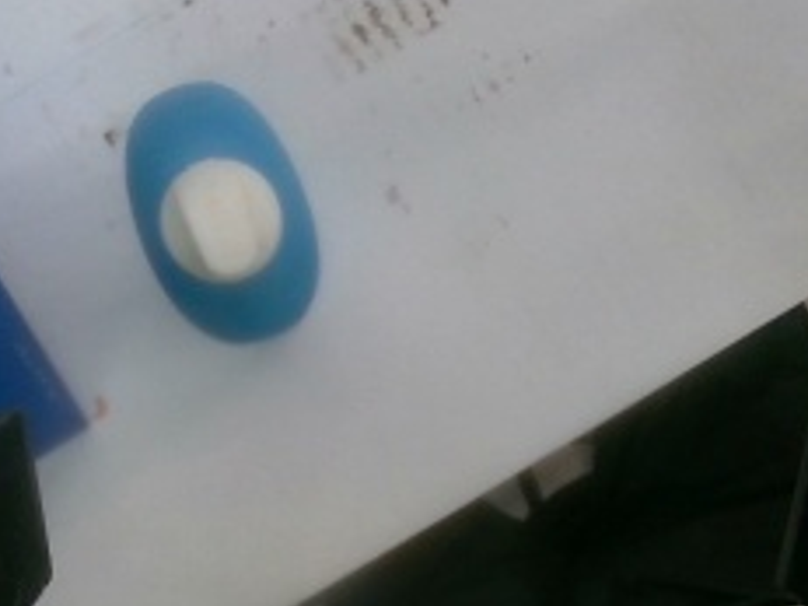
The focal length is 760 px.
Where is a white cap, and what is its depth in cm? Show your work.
Location: (218, 218)
Edge pixels: (162, 220), (281, 220)
Apparent size = 281 - 162 = 119 px
True size ≈ 3.2 cm
Distance = focal length · true size / apparent size = 760 · 3.2 / 119 = 20.4 cm
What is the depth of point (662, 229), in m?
0.41
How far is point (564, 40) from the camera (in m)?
0.39
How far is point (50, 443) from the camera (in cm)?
34.9
